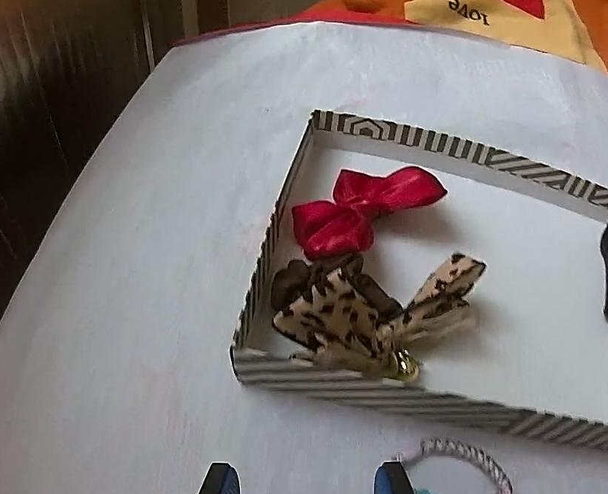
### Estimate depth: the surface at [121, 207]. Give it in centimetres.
About 31.9 cm from the camera.

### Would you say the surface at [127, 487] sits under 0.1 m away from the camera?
nope

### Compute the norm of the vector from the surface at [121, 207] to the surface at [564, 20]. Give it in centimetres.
Around 56.6 cm, point to point.

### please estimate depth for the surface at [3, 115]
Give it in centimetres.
About 35.7 cm from the camera.

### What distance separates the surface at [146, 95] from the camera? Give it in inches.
The camera is 16.8 in from the surface at [146, 95].

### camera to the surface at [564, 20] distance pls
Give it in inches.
18.9 in.

